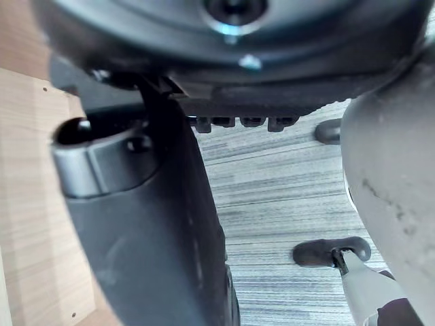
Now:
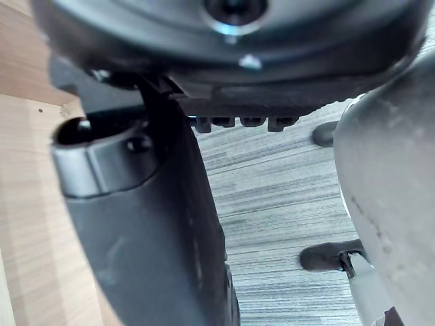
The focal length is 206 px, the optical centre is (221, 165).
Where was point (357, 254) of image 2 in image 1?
[350, 251]
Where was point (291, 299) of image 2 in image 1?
[281, 292]
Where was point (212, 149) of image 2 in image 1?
[213, 139]
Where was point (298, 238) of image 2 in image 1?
[293, 233]
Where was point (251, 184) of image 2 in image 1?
[250, 176]
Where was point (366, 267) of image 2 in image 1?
[359, 264]
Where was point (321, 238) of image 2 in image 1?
[315, 234]
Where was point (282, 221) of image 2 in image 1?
[278, 215]
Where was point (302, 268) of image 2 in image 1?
[295, 263]
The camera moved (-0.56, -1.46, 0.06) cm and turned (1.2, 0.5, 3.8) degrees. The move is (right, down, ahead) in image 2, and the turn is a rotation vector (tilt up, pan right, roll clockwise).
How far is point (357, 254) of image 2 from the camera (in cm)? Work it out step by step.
Match in image 1: (350, 251)
Lens distortion: small
With the camera's turn undone = (350, 251) rotated by (-1.2, -0.5, -3.8) degrees = (354, 247)
Disparity in y = 247 − 254 = -7 px, too small to triangulate
Estimated depth ≈ 46.9 cm
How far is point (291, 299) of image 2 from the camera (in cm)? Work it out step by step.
Match in image 1: (281, 292)
Lens distortion: small
With the camera's turn undone = (281, 292) rotated by (-1.2, -0.5, -3.8) degrees = (288, 293)
Disparity in y = 293 − 299 = -6 px, too small to triangulate
Estimated depth ≈ 56.9 cm
